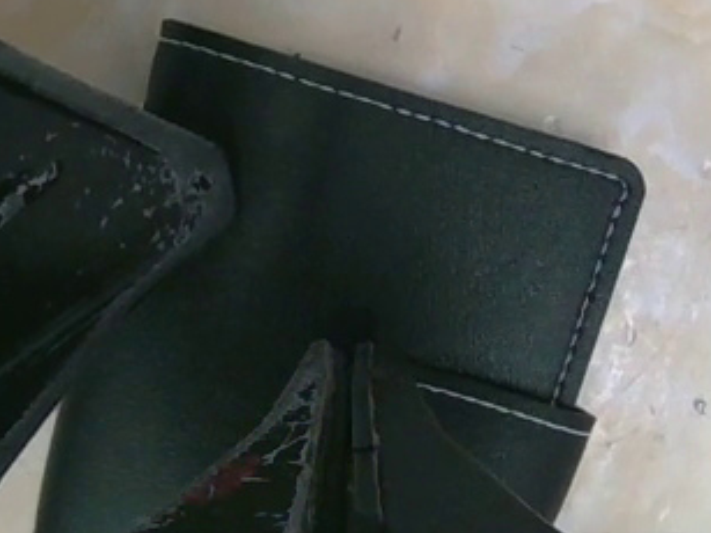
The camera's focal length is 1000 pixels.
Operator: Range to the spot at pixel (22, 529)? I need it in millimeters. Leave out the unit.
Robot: 176
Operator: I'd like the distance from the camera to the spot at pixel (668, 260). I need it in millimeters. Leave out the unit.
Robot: 168
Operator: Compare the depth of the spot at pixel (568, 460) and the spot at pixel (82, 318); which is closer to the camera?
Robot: spot at pixel (82, 318)
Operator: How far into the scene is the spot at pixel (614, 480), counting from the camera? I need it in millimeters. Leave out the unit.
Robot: 174
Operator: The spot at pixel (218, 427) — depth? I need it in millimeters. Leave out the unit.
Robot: 171
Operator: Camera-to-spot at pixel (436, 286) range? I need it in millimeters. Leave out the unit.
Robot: 163
